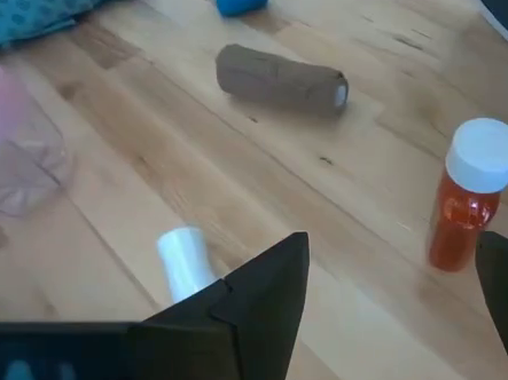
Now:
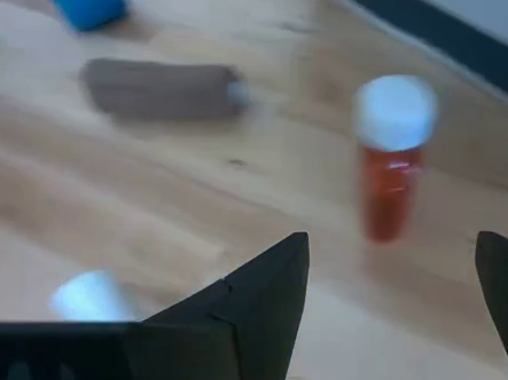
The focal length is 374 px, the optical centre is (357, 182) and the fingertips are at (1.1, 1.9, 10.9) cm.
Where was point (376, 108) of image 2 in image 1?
[464, 148]
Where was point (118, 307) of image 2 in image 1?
[201, 263]
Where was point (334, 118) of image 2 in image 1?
[430, 141]
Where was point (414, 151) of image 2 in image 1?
[490, 195]
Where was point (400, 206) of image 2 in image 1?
[466, 243]
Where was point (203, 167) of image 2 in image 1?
[296, 158]
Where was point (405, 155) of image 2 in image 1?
[479, 197]
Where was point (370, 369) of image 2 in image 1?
out of view
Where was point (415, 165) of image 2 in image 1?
[488, 208]
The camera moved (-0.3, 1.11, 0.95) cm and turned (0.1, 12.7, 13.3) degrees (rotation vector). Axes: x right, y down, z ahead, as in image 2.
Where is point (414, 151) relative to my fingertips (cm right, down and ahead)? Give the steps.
Match in image 1: (490, 195)
Lens distortion: small
Without the rotation = (490, 195) rotated by (-0.1, -12.7, -13.3) degrees = (402, 175)
Disparity in y = 175 − 151 = 24 px
Pixels from centre = 175 − 182 = -7 px
Depth = (focal length × move down − pixels from centre × move ahead) / disparity = (374 × 1.11 − (-7) × 0.95) / 24 = (415.14 − (-6.65)) / 24 = 421.79 / 24 = 17.6 cm
Right of the camera = (x − centre x) × depth / focal length = (414 − 357) × 17.6 / 374 = 2.7 cm
Down from the camera = (y − centre y) × depth / focal length = (151 − 182) × 17.6 / 374 = -1.5 cm
Offset = (right, down, depth) − fingertips = (2.7, -1.5, 17.6) − (1.1, 1.9, 10.9) = (1.6, -3.4, 6.7) cm
Between the fingers? no
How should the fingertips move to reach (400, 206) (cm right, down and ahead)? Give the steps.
Match in image 1: (466, 243)
Lens distortion: small
Without the rotation = (466, 243) rotated by (-0.1, -12.7, -13.3) degrees = (391, 225)
Disparity in y = 225 − 206 = 19 px
Pixels from centre = 225 − 182 = 43 px
Depth = (focal length × move down − pixels from centre × move ahead) / disparity = (374 × 1.11 − 43 × 0.95) / 19 = (415.14 − 40.85) / 19 = 374.29 / 19 = 19.7 cm
Right of the camera = (x − centre x) × depth / focal length = (400 − 357) × 19.7 / 374 = 2.3 cm
Down from the camera = (y − centre y) × depth / focal length = (206 − 182) × 19.7 / 374 = 1.3 cm
Offset = (right, down, depth) − fingertips = (2.3, 1.3, 19.7) − (1.1, 1.9, 10.9) = (1.2, -0.6, 8.8) cm
Between the fingers? no
